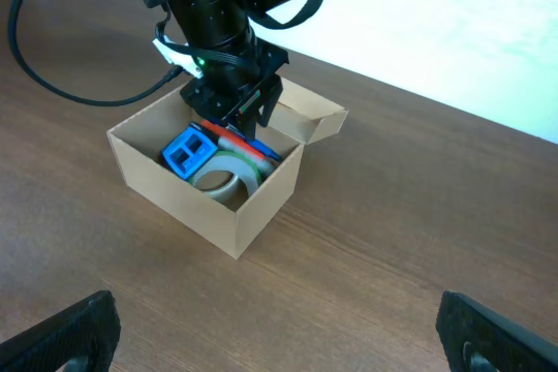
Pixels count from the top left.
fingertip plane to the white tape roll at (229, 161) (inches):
12.9
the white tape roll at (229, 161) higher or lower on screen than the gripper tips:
higher
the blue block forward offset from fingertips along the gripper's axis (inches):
12.3
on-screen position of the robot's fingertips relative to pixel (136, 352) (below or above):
above
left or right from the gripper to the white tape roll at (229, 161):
left
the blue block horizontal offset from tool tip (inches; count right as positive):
-4.3
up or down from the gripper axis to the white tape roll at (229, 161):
down
